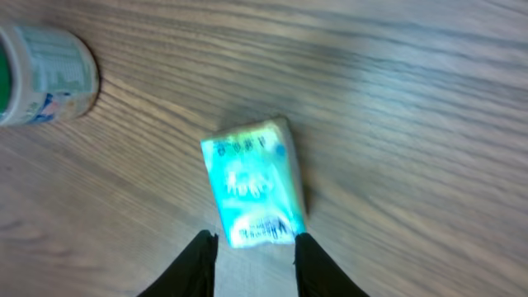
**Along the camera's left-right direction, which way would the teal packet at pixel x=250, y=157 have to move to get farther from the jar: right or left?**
right

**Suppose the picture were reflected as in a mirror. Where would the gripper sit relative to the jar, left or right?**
left

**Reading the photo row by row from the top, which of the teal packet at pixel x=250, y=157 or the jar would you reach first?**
the jar

